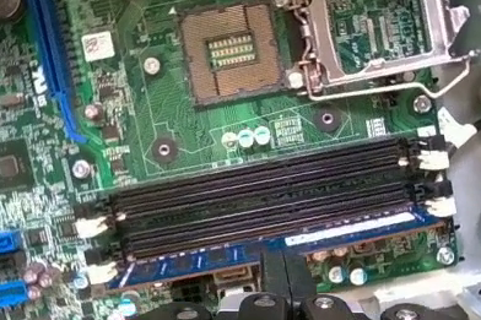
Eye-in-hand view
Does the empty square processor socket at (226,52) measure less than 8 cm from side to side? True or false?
true
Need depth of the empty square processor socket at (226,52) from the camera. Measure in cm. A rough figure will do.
21 cm
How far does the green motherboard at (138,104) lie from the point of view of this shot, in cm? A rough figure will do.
22 cm
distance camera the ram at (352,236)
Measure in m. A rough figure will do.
0.19 m
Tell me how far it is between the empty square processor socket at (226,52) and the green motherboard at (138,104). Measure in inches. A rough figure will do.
2 in
